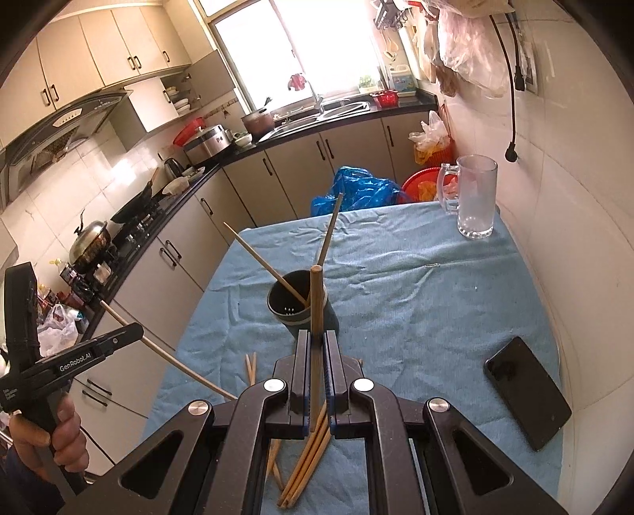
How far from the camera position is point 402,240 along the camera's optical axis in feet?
1.537

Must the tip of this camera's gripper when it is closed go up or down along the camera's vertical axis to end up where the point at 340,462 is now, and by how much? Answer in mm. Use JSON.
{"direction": "down", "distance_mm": 201}

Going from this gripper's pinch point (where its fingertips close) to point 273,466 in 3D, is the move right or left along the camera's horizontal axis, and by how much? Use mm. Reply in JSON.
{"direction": "left", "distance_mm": 54}

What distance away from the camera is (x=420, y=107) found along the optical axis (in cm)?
99.8

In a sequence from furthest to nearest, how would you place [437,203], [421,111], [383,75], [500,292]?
[383,75] > [421,111] > [437,203] > [500,292]

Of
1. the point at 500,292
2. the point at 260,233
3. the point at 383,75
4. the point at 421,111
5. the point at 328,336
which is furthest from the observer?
the point at 383,75

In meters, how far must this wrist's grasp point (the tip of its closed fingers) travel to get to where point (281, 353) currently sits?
0.277

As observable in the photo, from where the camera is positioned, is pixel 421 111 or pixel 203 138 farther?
pixel 203 138

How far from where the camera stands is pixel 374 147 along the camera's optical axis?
1.247 m

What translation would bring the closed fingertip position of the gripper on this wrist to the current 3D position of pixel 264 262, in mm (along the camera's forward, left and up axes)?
(211, 70, 52)

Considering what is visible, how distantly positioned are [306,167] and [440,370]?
142.0 centimetres

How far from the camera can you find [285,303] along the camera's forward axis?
14.01 inches

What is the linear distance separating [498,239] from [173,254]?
1319mm

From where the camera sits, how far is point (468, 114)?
62.2cm

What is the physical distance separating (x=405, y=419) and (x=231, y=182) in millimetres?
1791

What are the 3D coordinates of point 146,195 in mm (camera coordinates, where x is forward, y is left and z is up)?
(1099, 942, 443)

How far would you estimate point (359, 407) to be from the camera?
72 millimetres

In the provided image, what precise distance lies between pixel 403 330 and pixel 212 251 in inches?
52.19

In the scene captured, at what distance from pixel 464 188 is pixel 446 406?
0.425 metres

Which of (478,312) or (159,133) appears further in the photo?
(159,133)

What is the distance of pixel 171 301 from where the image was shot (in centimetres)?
108.2

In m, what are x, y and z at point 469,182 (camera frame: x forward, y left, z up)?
(0.339, -0.275, 0.159)

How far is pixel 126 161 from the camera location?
4.031 ft

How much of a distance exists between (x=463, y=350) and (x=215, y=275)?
1.886 ft

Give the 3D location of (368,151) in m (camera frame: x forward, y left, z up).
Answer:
(1.275, -0.330, 0.720)

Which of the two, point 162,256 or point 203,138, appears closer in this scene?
point 162,256

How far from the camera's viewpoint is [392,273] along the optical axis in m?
0.419
